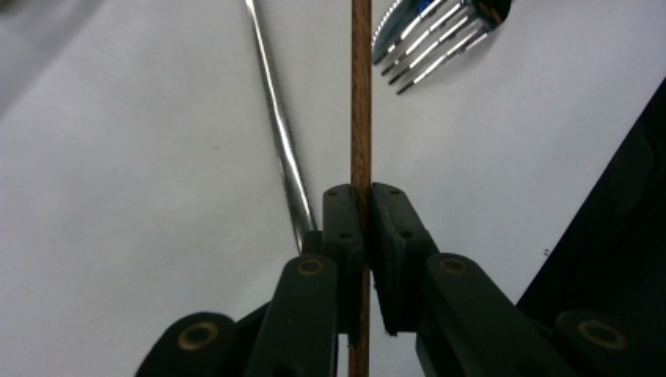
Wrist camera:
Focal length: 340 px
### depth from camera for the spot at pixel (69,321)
13.0 centimeters

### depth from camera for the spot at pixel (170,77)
13.8 centimeters

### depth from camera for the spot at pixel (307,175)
14.1 centimeters

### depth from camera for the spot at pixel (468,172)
14.7 centimeters

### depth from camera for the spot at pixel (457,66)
14.9 centimeters

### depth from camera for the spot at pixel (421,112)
14.6 centimeters

